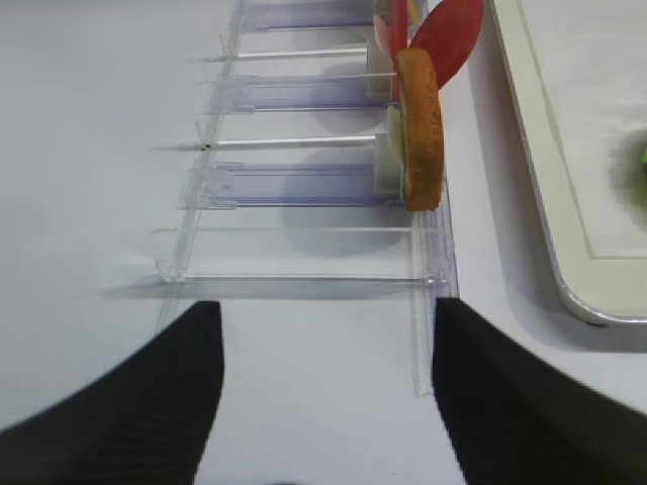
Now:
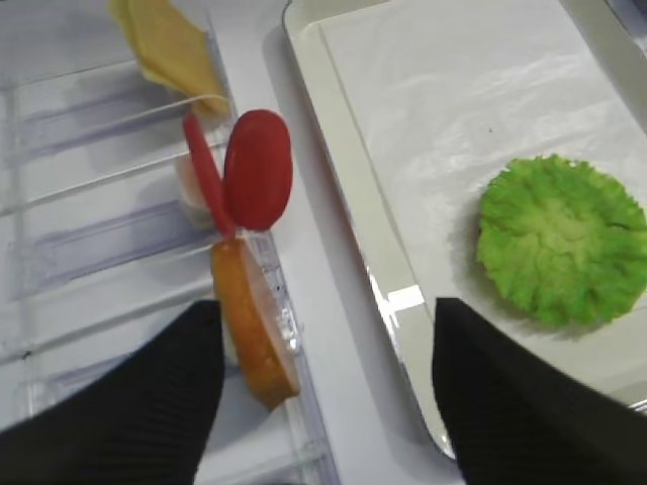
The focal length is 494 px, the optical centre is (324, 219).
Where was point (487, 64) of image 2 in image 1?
out of view
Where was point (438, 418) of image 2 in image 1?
[570, 284]
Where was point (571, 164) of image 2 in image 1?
out of view
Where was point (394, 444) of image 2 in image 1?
[516, 301]
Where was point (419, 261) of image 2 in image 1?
[575, 165]
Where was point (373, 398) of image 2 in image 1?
[502, 260]
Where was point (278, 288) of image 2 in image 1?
hidden
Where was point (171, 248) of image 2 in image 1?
[342, 108]
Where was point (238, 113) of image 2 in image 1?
hidden
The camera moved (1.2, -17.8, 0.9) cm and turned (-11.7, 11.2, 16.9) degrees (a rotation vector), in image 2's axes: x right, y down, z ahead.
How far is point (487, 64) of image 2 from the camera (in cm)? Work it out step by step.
In image 1: out of view, so can't triangulate
Depth by eye ~ 40.6 cm
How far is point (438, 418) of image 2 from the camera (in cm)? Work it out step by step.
In image 1: (570, 284)
Lens distortion: small
Without the rotation = (570, 284) rotated by (11.7, -11.2, -16.9) degrees = (454, 127)
Shift in y = 127 - 418 = -291 px
Pixels from centre = 127 - 219 = -92 px
Depth = (focal length * move down - pixels from centre * move ahead) / shift = (494 * (-17.8) - (-92) * 0.9) / (-291) = (-8793.2 - (-82.8)) / (-291) = -8710.4 / (-291) = 29.9 cm
